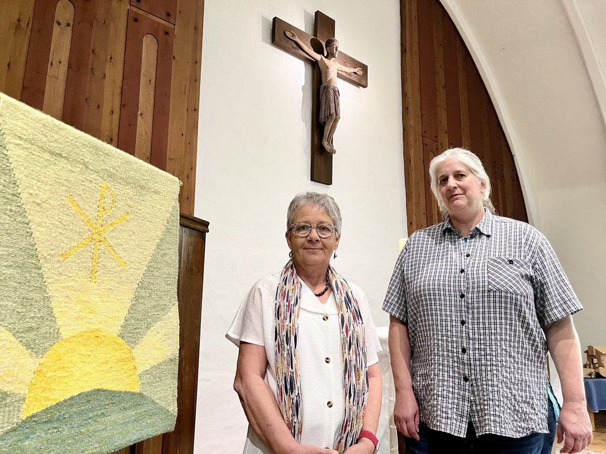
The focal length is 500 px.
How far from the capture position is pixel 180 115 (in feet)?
9.74

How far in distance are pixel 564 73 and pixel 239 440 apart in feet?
16.0

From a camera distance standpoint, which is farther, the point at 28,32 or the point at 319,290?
the point at 28,32

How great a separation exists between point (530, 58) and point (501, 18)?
53cm

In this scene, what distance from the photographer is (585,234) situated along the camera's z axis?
18.2 ft

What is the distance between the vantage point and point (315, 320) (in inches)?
56.1

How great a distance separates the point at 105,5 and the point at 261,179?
135 cm

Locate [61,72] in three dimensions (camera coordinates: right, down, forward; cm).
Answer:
(-123, -79, 254)

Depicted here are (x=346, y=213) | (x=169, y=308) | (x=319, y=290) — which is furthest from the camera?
(x=346, y=213)

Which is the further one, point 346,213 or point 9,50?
point 346,213

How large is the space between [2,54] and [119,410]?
7.00 ft

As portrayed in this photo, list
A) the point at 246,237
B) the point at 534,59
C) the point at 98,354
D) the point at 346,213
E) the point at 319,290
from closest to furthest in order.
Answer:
1. the point at 98,354
2. the point at 319,290
3. the point at 246,237
4. the point at 346,213
5. the point at 534,59

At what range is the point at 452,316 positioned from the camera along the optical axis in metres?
1.51

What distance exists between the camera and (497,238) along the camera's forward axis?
1.56 metres

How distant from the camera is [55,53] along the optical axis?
253 cm

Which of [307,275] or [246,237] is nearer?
[307,275]

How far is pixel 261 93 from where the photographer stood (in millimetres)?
3449

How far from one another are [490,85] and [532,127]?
68 centimetres

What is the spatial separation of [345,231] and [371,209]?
386 millimetres

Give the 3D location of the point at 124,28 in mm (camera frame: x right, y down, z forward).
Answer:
(-1020, -1134, 2846)

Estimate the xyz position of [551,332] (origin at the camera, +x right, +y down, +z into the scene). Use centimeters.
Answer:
(76, 32, 153)

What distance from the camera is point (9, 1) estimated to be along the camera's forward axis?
240cm

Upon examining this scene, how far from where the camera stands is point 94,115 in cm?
263
